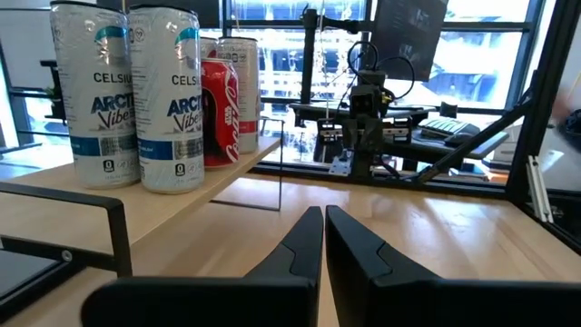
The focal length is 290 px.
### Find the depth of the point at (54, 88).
Roughly 215.7 cm.

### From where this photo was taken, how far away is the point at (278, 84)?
That's 337.9 cm.

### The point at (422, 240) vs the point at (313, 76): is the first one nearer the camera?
Yes

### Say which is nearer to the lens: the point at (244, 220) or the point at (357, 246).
Should be the point at (357, 246).

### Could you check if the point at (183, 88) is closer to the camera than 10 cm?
No

